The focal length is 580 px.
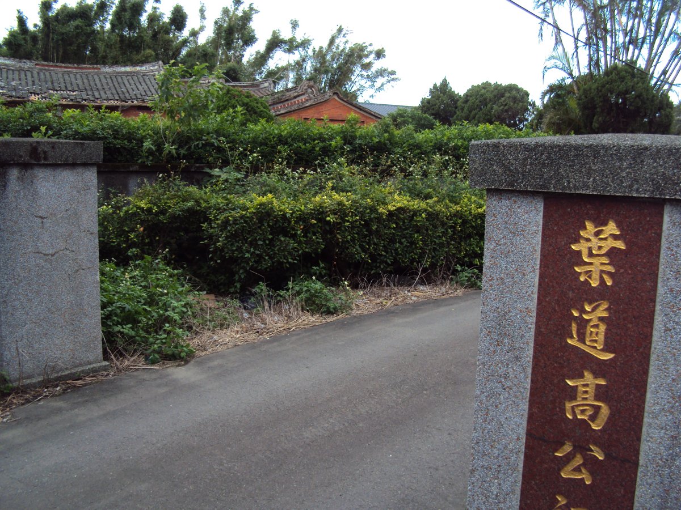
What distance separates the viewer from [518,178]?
2.53 meters

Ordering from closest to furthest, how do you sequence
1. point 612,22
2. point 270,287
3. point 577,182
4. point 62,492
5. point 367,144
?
point 577,182
point 62,492
point 270,287
point 367,144
point 612,22

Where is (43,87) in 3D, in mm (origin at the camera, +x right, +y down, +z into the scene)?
(-10203, -5770, 19906)

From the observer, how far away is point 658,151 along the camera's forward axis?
7.24 ft

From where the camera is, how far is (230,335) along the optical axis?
222 inches

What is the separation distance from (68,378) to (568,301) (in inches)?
150

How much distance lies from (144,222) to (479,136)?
7934 mm

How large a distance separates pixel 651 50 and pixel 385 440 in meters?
26.2

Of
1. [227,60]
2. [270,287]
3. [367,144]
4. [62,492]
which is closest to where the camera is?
[62,492]

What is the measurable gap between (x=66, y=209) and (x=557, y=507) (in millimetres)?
3864

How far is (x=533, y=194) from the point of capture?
2.53m

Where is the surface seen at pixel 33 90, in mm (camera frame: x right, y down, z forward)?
(-9892, -5298, 18656)

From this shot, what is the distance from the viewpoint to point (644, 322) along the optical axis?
2326 mm

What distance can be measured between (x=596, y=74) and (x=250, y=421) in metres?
23.6

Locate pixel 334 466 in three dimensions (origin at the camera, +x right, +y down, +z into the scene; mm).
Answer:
(-36, 1268, 3461)

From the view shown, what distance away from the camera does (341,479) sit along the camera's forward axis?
131 inches

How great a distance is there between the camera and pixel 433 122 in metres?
28.3

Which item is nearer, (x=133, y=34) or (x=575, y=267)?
(x=575, y=267)

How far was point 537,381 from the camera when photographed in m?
2.58

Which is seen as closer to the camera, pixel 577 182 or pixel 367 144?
pixel 577 182

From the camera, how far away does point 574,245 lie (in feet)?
8.06

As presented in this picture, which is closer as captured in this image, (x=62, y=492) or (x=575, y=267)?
(x=575, y=267)

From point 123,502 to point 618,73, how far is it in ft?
70.4
